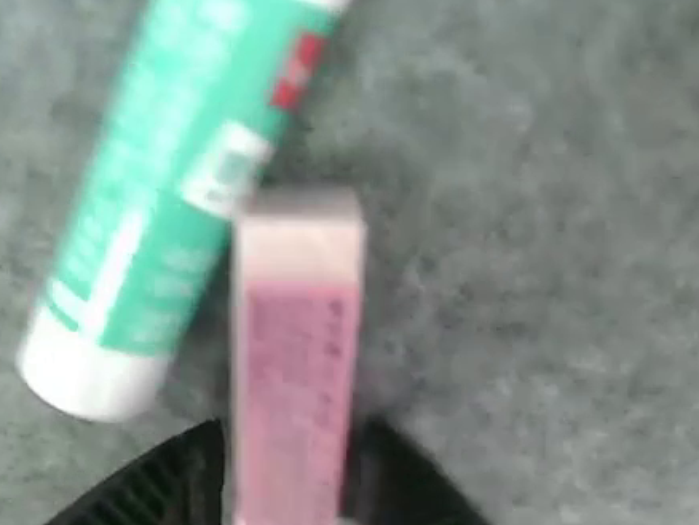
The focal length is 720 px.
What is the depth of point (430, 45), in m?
0.088
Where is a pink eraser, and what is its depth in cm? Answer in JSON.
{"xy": [296, 371], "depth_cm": 10.1}
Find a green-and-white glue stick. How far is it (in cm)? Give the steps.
Position in the image: (195, 171)
Opposite edges: (103, 123), (248, 195)
Apparent size = √((248 - 103)² + (195 - 123)²) = 162 px
Real size ≈ 2.1 cm
Distance = focal length · real size / apparent size = 720 · 2.1 / 162 = 9.3 cm
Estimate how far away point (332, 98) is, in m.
0.093
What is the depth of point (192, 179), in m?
0.092
